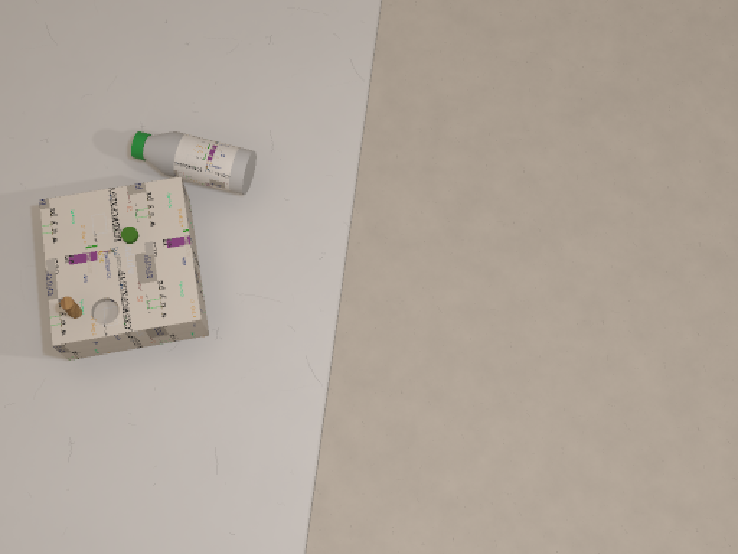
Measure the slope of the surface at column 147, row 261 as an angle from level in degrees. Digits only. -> 0
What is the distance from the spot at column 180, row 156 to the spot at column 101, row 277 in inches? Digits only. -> 6
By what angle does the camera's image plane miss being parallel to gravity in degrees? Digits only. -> 71
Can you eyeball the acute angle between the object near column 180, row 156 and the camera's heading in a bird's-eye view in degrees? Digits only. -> 79
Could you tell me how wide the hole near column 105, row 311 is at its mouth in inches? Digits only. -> 1
